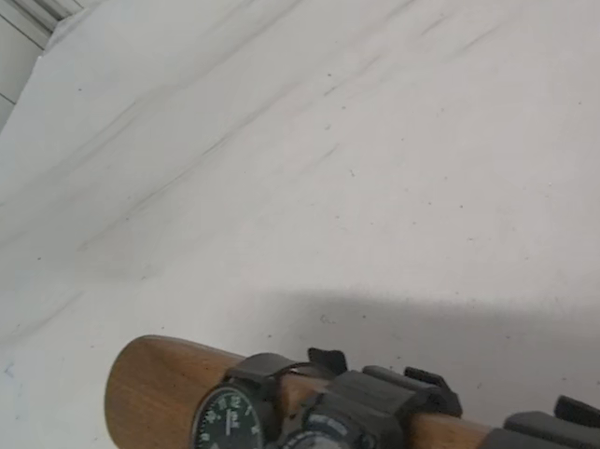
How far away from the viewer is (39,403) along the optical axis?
408mm

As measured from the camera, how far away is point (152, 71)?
495 mm

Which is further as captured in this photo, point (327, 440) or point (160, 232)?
point (160, 232)

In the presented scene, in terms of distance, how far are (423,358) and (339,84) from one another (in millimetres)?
168

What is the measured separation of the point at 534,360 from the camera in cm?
21.6

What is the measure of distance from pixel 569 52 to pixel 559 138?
4.2 centimetres

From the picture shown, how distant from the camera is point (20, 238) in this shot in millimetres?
517

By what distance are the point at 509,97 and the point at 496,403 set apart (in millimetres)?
132

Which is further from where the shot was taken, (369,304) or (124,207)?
(124,207)

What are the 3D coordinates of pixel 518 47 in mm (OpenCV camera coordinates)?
(103, -77, 287)

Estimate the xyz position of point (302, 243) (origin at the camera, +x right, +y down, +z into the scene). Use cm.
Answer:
(0.4, 1.0, 32.1)

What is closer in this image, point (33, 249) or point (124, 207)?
point (124, 207)

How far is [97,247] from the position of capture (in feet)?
1.46

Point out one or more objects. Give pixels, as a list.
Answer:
- slim watch (230,444)

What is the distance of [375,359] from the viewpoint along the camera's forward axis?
0.860ft

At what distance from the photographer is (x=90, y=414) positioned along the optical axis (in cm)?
36.9

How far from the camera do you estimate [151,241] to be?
1.339 feet

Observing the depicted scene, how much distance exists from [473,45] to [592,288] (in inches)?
5.52
